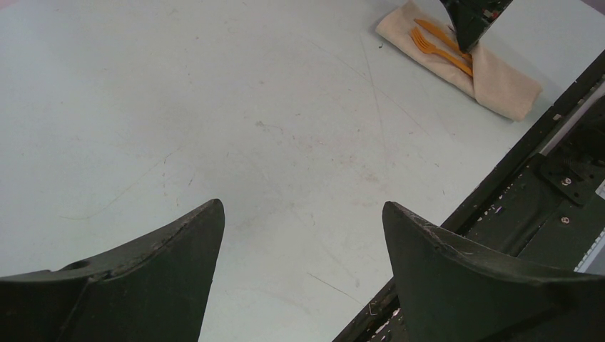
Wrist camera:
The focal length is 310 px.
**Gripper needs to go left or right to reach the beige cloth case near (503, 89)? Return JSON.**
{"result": "right"}

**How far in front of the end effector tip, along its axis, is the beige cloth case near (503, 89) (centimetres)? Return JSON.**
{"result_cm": 29.6}

